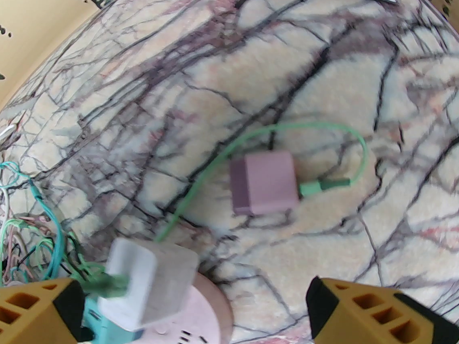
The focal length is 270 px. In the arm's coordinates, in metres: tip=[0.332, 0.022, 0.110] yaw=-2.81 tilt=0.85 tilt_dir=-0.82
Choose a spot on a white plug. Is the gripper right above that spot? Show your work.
White plug: pixel (154, 278)
Spot straight below the gripper: (265, 247)
Error right in the picture ~ -0.044 m
Error up in the picture ~ -0.011 m
Picture right, in the arm's axes = (cos(yaw), sin(yaw)) = (cos(-2.81), sin(-2.81)) = (-0.946, -0.326)
Picture up, in the arm's axes = (-sin(yaw), cos(yaw)) = (0.326, -0.946)
Move = error right * picture right + error up * picture up = -0.044 * (-0.946, -0.326) + (-0.011) * (0.326, -0.946) = (0.038, 0.025) m
Target = tip + move = (0.332, 0.022) + (0.038, 0.025) = (0.370, 0.047) m
Length of the move = sqrt(0.038**2 + 0.025**2) = 0.045 m
Lined up (within 0.02 m)? 0.045 >= 0.02, so no
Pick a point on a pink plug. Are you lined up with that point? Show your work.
Pink plug: pixel (265, 181)
Spot straight below the gripper: (265, 247)
Error right in the picture ~ 0.006 m
Error up in the picture ~ 0.046 m
Picture right, in the arm's axes = (cos(yaw), sin(yaw)) = (cos(-2.81), sin(-2.81)) = (-0.946, -0.326)
Picture up, in the arm's axes = (-sin(yaw), cos(yaw)) = (0.326, -0.946)
Move = error right * picture right + error up * picture up = 0.006 * (-0.946, -0.326) + 0.046 * (0.326, -0.946) = (0.009, -0.045) m
Target = tip + move = (0.332, 0.022) + (0.009, -0.045) = (0.341, -0.023) m
Length of the move = sqrt(0.009**2 + (-0.045)**2) = 0.046 m
Lined up (within 0.02 m)? 0.046 >= 0.02, so no
